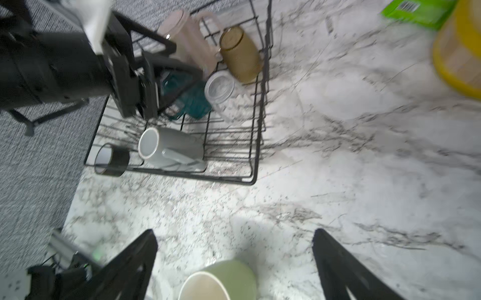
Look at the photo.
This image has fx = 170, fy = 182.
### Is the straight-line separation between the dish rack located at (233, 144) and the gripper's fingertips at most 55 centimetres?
yes

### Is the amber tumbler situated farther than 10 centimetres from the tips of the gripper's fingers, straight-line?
yes

